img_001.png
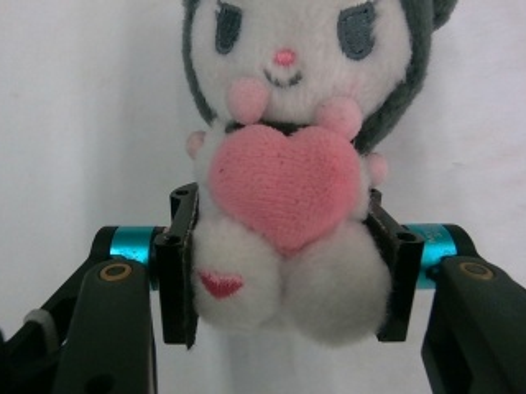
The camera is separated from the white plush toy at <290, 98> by 3 in.
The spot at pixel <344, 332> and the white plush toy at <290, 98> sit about 2 in from each other.
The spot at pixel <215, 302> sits 3 in from the camera.
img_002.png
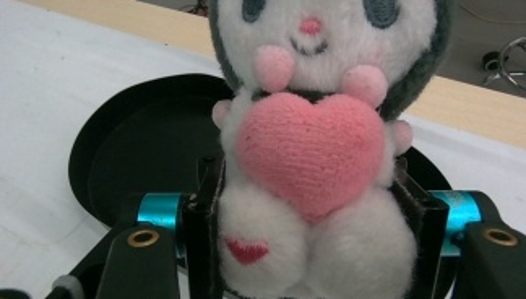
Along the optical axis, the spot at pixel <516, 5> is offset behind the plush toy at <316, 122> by 58 in.
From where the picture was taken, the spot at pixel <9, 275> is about 10 in away.
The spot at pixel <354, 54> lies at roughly 3 in from the camera.
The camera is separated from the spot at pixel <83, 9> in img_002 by 20 in.
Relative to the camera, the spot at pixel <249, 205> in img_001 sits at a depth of 3 in.
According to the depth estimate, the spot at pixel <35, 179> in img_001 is 6 in from the camera.
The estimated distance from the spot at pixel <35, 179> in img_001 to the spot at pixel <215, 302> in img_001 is 4 in.
